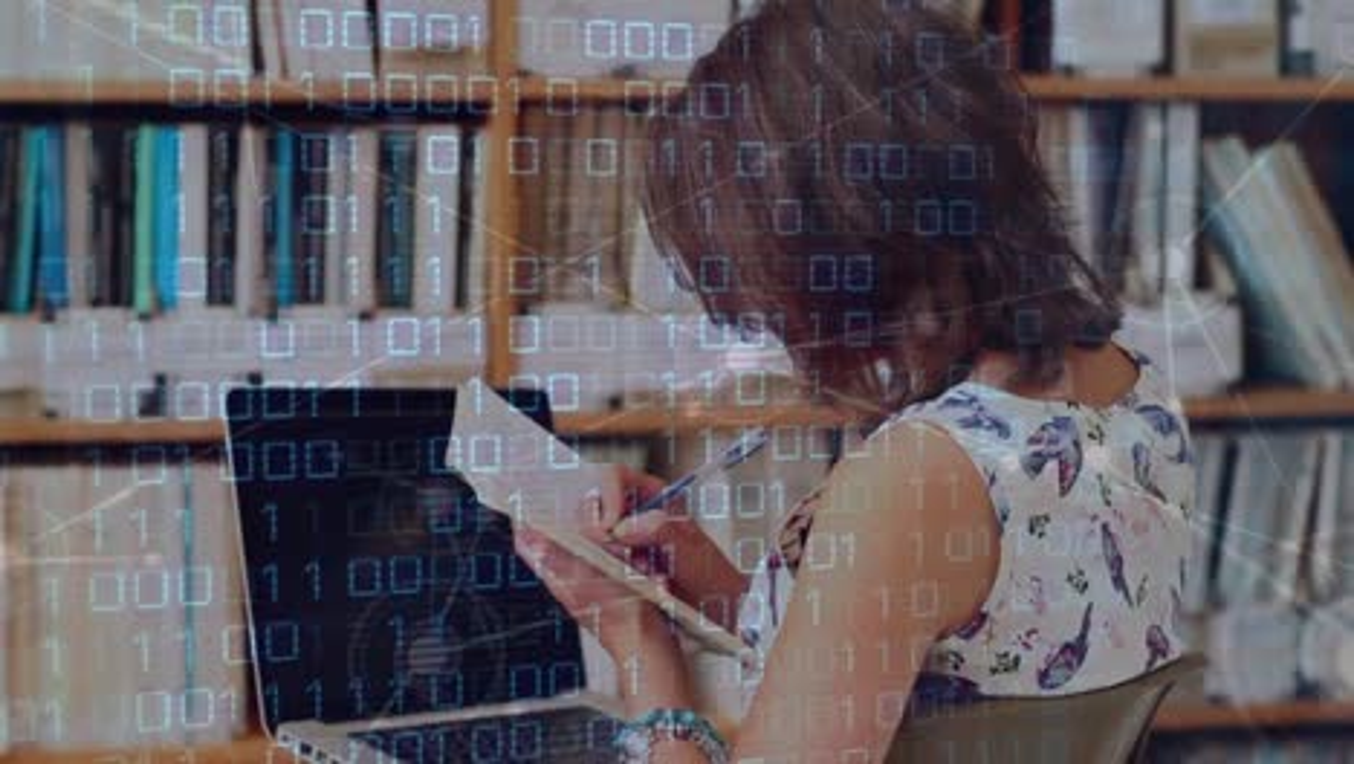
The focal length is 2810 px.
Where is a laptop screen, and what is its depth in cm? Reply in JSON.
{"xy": [383, 562], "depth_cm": 171.9}
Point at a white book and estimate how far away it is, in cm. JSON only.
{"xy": [551, 496], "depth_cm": 174.2}
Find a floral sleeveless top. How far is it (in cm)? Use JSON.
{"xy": [1051, 542], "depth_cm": 180.1}
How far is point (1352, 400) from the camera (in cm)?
189.3
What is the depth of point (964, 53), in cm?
179.4
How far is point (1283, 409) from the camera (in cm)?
188.0
